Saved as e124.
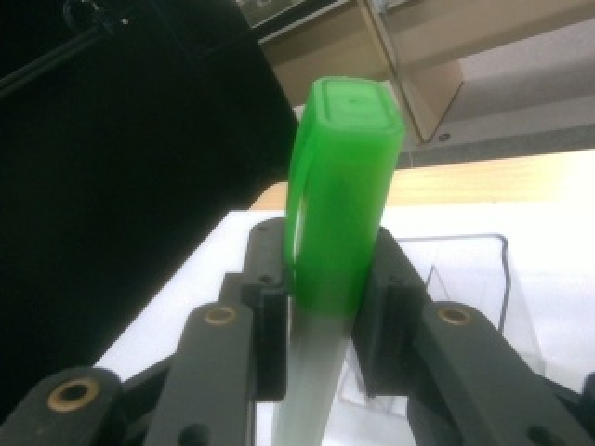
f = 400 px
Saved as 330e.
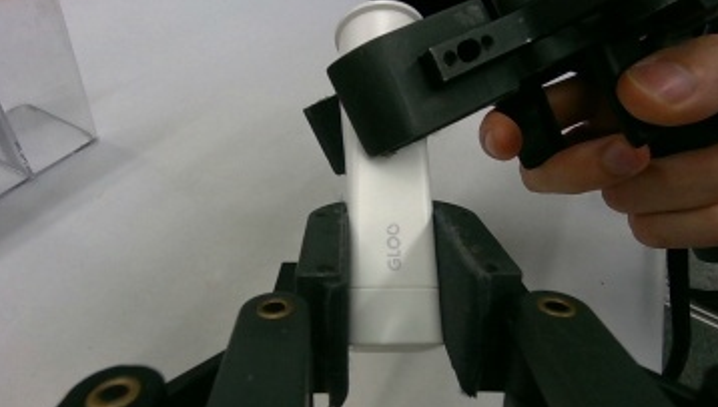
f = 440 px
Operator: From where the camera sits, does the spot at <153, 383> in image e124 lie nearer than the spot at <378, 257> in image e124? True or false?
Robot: true
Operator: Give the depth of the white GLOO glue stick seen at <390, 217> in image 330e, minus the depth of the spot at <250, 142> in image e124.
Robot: -58.1 in
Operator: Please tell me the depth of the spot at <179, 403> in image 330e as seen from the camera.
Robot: 2.4 in
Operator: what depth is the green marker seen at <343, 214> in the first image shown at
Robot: 3.0 in
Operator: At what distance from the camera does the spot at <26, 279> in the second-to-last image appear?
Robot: 41.8 in
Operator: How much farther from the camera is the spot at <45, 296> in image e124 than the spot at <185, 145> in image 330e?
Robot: 33.2 in
